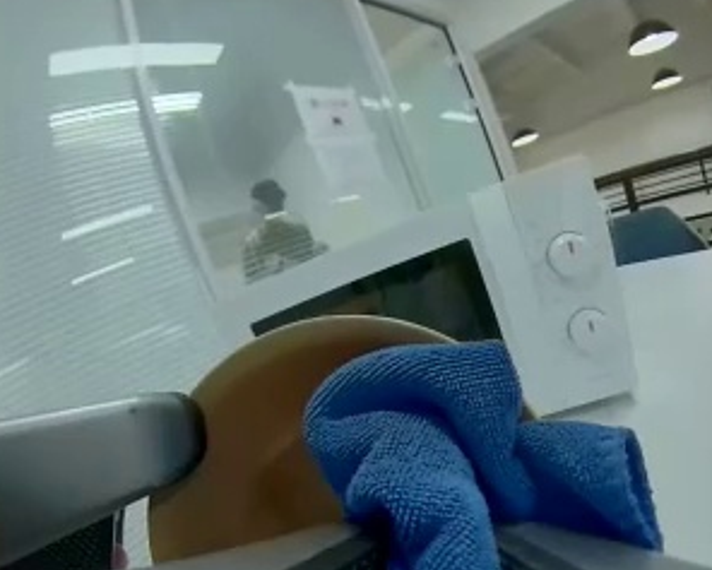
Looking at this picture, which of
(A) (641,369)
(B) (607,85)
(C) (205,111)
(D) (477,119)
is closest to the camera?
(A) (641,369)

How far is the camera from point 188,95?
109.6 cm

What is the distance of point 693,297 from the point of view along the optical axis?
0.427 metres

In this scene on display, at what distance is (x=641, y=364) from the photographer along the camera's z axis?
0.342 m

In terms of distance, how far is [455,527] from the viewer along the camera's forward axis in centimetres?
6.8

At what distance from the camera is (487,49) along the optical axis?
2195 mm

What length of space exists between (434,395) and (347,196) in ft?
4.496

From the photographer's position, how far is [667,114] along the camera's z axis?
3.106 metres

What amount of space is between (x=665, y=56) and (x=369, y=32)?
351.0cm

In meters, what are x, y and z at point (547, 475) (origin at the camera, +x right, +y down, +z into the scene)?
(0.049, 0.050, 0.078)

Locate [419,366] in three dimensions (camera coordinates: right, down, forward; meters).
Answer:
(0.017, 0.022, 0.095)

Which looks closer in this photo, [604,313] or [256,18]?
[604,313]

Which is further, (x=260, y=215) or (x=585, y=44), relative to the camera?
(x=585, y=44)

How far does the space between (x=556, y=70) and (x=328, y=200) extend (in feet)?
11.816

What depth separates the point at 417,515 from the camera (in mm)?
71

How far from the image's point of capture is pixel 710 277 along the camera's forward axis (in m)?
0.460

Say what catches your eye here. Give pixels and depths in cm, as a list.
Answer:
- cloth (465, 487): 7.4 cm

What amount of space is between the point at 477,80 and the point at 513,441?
265.6cm
